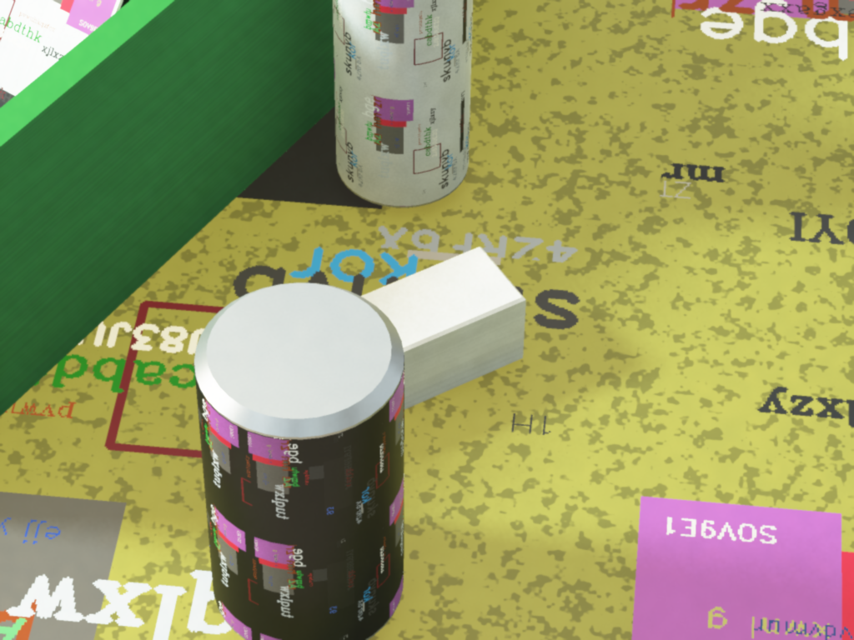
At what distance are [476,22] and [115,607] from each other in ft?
1.111

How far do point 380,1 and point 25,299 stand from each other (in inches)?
6.65

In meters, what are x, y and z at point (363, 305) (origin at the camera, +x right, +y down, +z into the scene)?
(-0.020, -0.005, 0.826)

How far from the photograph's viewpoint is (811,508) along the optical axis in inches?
36.52

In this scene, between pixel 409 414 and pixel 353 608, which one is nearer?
pixel 353 608

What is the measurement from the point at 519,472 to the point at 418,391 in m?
0.050

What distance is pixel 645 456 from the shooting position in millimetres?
944

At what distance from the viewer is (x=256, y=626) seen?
87.0cm

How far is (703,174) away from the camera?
1046mm

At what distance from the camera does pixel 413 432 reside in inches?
37.42

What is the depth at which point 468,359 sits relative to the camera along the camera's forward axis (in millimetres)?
957

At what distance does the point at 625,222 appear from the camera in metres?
1.027

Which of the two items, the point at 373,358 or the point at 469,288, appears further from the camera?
the point at 469,288

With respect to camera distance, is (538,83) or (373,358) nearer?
(373,358)

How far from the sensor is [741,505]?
3.046ft

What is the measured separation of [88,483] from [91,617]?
60mm

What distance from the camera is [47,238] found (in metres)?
0.929

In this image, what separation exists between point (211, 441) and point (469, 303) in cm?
16.2

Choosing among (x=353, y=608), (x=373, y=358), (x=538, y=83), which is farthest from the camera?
(x=538, y=83)

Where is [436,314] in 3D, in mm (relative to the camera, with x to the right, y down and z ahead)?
(3, -2, 945)

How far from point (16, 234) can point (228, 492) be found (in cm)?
14.4

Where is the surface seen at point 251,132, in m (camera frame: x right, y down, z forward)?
(-0.069, -0.074, 1.022)

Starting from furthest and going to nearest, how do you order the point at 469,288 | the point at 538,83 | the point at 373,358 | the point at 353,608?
1. the point at 538,83
2. the point at 469,288
3. the point at 353,608
4. the point at 373,358
